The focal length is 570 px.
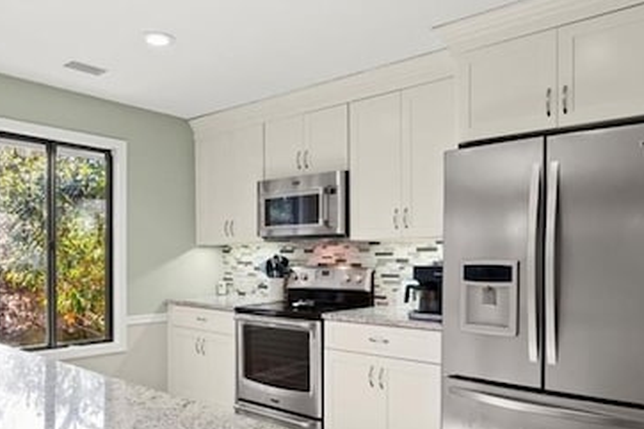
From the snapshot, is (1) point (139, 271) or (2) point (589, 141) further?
(1) point (139, 271)

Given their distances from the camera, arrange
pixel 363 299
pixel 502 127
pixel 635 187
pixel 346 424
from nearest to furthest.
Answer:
pixel 635 187 < pixel 502 127 < pixel 346 424 < pixel 363 299

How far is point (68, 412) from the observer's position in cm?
116

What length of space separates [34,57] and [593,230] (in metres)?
3.01

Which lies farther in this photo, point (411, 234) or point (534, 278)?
point (411, 234)

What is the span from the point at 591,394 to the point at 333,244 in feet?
7.09

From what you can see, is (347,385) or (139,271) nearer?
(347,385)

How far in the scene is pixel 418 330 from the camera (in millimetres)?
3062

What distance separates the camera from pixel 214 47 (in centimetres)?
317

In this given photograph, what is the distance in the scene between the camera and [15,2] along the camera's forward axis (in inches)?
99.7

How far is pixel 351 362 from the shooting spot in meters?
3.33

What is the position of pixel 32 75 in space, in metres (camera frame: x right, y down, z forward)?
(-1.84, -0.88, 3.52)

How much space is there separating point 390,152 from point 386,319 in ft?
3.40

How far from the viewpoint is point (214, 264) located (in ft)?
16.1

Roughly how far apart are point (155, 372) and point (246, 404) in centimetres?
92

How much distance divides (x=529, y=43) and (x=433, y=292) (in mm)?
1362

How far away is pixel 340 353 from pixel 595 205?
1.62 meters

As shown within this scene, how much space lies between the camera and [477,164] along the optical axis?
2719 millimetres

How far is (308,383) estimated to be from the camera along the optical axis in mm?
3510

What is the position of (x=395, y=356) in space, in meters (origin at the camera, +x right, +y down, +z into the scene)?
(0.40, 0.79, 3.16)

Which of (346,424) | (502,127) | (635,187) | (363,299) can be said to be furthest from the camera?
(363,299)

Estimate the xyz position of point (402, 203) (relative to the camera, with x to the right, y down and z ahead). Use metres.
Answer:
(0.48, -0.06, 3.54)

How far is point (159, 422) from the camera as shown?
3.62 feet
